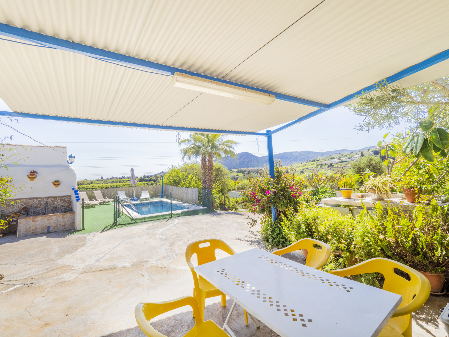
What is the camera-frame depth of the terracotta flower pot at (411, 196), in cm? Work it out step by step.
Edges: (402, 191), (417, 191)
True size parallel to the image plane ≈ 24.2 cm
Size in the image = 417 - 402 = 15 px
Focal length ≈ 200 px
Depth = focal length * true size / size in the image = 200 * 24.2 / 15 = 322.7 cm
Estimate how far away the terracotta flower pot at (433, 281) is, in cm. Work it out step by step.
Edges: (422, 274), (443, 274)
True size parallel to the image plane ≈ 27.0 cm
Size in the image = 443 - 422 = 21 px
Depth = focal length * true size / size in the image = 200 * 27.0 / 21 = 257.1 cm
